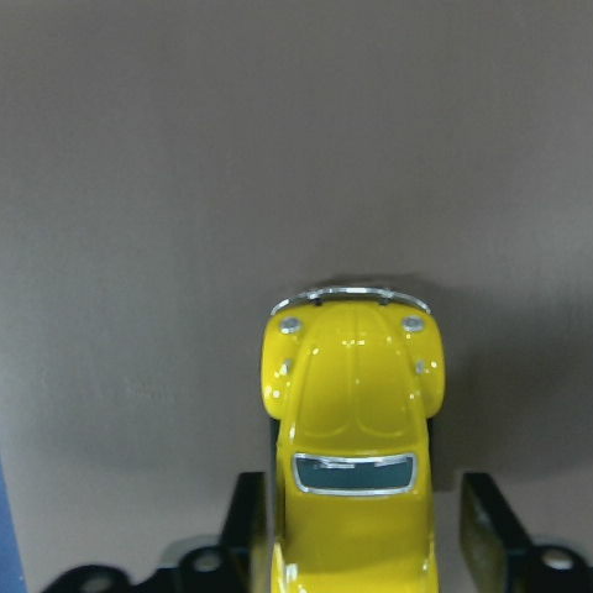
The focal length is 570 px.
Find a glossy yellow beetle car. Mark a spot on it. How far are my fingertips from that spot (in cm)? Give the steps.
Where the fingertips would meet: at (362, 504), depth ~ 16.0 cm
Glossy yellow beetle car: at (355, 377), depth ~ 13.6 cm
Forward = object depth - fingertip depth = 13.6 - 16.0 = -2.4 cm
Right of the fingertips ~ -0.4 cm
Down from the fingertips ~ -3.9 cm
Distance = sqrt(forward**2 + right**2 + down**2) = sqrt((-2.4)**2 + (-0.4)**2 + (-3.9)**2) = 4.6 cm
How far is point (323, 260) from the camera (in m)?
0.163
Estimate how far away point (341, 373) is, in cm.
13.7
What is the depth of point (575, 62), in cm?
15.3
